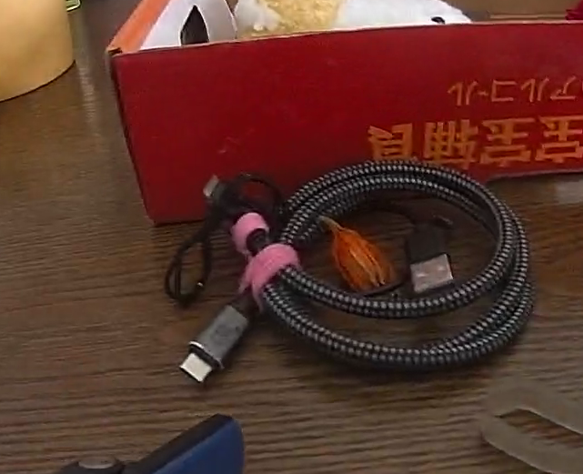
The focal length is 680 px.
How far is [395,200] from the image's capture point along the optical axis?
255 millimetres

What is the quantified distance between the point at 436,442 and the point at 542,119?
132mm

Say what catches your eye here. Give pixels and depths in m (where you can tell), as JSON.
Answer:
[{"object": "plush toy", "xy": [329, 6], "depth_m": 0.312}, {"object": "yellow mug", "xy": [2, 34], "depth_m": 0.393}, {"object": "box", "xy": [302, 120], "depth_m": 0.239}, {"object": "clear rubber ring", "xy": [552, 434]}, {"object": "coiled braided cable", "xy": [512, 287]}]

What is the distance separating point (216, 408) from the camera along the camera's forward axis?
189 millimetres

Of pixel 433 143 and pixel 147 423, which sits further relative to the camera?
pixel 433 143

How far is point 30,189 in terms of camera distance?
312 mm

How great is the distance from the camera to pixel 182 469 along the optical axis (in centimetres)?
11.5

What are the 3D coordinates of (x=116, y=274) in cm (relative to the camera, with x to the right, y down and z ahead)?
(-6.6, 1.3, 24.8)

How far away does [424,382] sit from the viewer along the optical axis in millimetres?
187

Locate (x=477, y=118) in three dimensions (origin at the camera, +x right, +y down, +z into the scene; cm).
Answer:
(6.7, -4.3, 23.8)

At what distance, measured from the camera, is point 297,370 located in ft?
0.648

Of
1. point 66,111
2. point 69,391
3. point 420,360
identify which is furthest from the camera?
point 66,111

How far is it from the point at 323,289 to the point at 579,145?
0.122 meters

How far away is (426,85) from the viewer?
0.230 metres

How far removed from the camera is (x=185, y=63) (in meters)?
0.226

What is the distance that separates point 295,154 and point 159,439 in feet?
0.374

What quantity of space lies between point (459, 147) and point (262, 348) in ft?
0.345

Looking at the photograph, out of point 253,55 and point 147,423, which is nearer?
point 147,423
